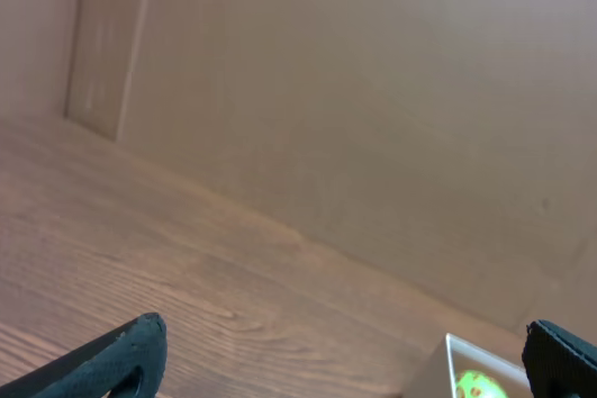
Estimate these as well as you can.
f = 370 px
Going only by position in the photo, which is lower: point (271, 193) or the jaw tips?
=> the jaw tips
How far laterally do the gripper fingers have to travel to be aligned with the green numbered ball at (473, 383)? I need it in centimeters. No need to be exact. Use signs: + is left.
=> -12
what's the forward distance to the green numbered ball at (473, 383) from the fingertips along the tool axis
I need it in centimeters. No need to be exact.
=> 16
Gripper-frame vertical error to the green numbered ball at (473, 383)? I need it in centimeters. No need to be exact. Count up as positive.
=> -23
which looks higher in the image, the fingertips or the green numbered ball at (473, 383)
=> the fingertips
